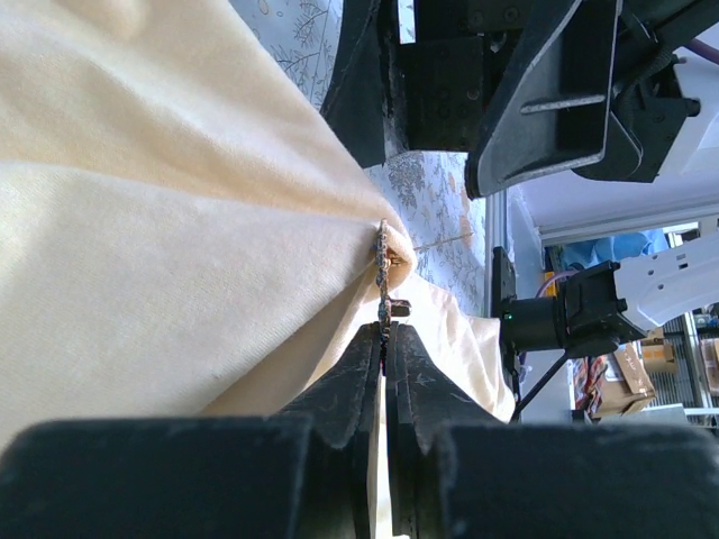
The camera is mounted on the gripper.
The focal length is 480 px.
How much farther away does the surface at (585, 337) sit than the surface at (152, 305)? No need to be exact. About 325 millimeters.
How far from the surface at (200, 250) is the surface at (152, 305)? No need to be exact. About 25 millimeters.
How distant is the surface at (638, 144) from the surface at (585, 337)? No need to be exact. About 266 millimeters.
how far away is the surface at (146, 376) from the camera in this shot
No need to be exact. About 164 millimeters.
